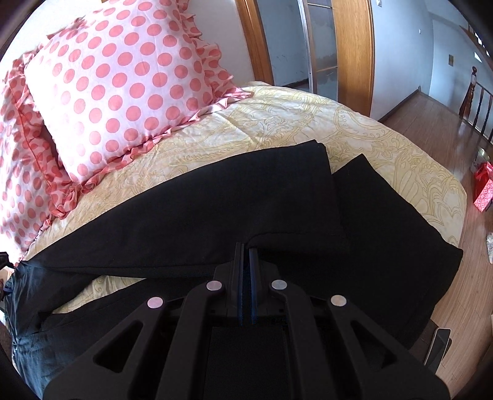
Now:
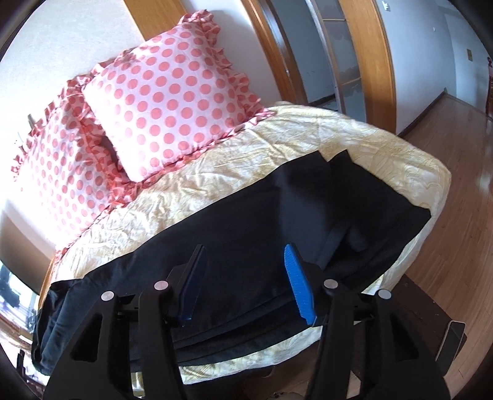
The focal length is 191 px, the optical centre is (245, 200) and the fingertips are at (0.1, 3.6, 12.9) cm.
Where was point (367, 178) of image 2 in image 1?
[394, 198]
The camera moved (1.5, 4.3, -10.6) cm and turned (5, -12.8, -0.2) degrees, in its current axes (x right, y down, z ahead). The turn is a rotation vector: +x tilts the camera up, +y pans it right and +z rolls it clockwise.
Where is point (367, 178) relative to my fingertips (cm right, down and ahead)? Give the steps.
Same point in image 1: (394, 198)
Lens distortion: too large to triangulate
Estimated depth ≈ 21.5 cm
Right of the camera ≈ 16.2 cm
Down from the camera ≈ -3.0 cm
From the fingertips = (right, down, depth) - fingertips = (16.2, -3.0, 21.5) - (0.1, 3.6, 12.9) = (16.1, -6.6, 8.6) cm
Between the fingers? no
